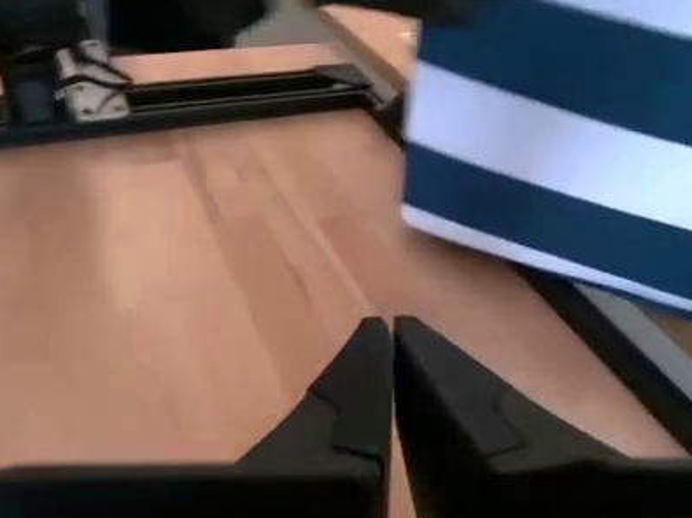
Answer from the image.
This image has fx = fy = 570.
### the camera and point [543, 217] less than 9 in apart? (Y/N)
N

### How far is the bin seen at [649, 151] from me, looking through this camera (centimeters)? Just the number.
37.4

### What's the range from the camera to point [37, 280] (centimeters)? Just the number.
42.6

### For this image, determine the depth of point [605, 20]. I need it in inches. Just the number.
12.9

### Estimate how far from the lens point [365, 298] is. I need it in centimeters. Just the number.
46.6

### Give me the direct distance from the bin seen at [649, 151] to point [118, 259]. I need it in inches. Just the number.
15.6

